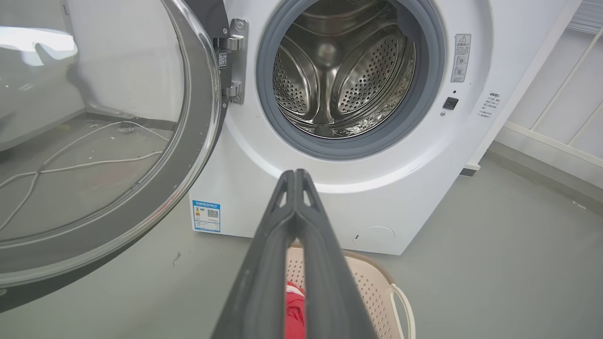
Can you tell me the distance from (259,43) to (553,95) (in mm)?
1967

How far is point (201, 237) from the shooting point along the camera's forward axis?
0.651 m

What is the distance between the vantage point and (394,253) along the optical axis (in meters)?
0.685

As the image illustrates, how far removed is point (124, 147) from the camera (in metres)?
0.275

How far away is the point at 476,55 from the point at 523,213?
105.8 cm

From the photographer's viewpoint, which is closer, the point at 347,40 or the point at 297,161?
the point at 297,161

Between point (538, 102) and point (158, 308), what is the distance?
2.221 meters

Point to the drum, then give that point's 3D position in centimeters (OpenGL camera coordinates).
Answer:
(338, 75), at (13.5, 30.0, -78.6)

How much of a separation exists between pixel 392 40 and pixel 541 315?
3.066 feet

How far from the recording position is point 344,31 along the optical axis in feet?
2.328

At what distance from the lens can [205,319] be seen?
0.486 meters

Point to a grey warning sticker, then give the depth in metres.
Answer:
(461, 57), 0.397 metres

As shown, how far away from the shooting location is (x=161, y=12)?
0.218 m

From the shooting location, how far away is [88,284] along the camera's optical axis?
50.0cm

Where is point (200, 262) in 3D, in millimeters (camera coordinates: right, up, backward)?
(-251, -254, -589)

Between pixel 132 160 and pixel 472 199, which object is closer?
pixel 132 160

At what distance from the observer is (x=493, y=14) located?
0.344 metres

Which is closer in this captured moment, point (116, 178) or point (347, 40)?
point (116, 178)

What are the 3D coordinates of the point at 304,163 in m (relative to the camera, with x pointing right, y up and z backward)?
(0.011, 0.000, -0.521)
